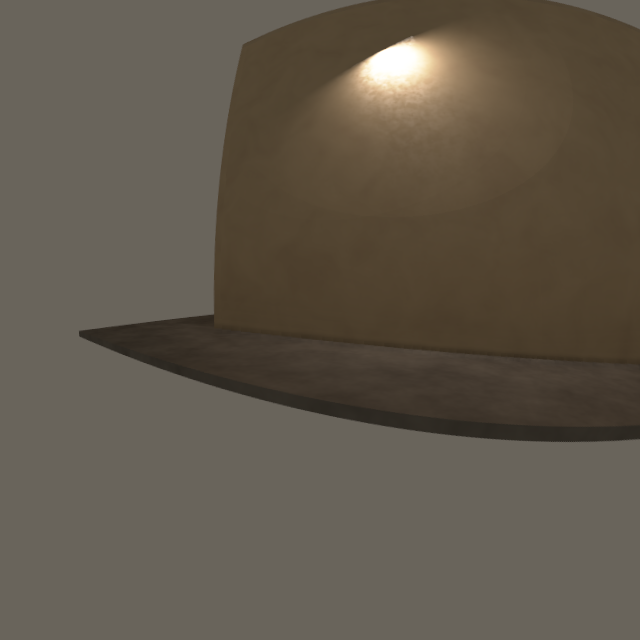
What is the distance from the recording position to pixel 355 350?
62.23 inches

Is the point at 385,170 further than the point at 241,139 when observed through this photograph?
No

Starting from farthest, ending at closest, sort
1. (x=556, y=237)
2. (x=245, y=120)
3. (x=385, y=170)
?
(x=245, y=120), (x=385, y=170), (x=556, y=237)

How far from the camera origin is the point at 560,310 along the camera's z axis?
47.46 inches

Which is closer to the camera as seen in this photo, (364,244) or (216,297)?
(364,244)

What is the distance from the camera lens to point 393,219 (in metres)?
1.588

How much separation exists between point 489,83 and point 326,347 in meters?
2.103

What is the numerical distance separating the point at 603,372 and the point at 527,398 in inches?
29.95

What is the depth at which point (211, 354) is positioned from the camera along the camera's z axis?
1.388 meters

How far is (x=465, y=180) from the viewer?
137.0 cm

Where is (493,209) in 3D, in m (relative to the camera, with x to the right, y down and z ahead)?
(0.995, -0.634, 1.324)

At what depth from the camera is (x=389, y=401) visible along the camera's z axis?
2.778 ft

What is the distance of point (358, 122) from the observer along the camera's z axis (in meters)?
1.594

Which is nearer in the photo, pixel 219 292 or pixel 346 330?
pixel 346 330

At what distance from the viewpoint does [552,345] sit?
1242 millimetres

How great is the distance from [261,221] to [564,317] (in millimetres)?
2128

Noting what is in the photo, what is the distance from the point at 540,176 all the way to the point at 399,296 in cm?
118.8

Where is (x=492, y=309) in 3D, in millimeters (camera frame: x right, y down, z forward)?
(975, -59, 1394)

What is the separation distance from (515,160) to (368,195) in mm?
975

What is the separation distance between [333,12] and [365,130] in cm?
160.7

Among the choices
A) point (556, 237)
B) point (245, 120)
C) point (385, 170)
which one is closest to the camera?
point (556, 237)

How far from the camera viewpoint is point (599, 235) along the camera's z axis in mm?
1029

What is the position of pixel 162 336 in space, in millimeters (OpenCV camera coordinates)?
(-1134, 119, 1818)
